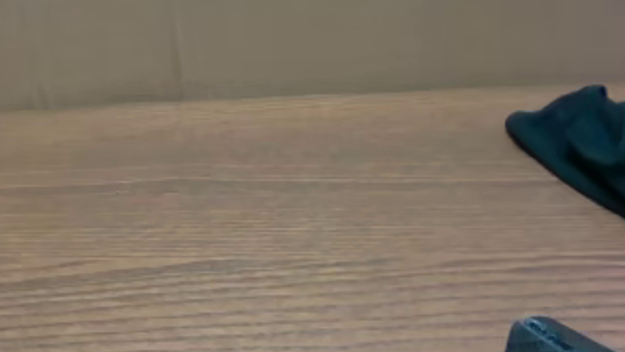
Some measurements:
From the look of it, pixel 132,341 is 35.3 centimetres from the camera.
Relative to the camera, pixel 333,154 sits at a depth of 53.4 centimetres.
The camera sees pixel 492,44 at a depth of 63.7 centimetres.
The camera is separated from pixel 411,246 by 42.9 centimetres.
Measured point to point, pixel 333,154 and pixel 148,174 are 15.2 centimetres apart.
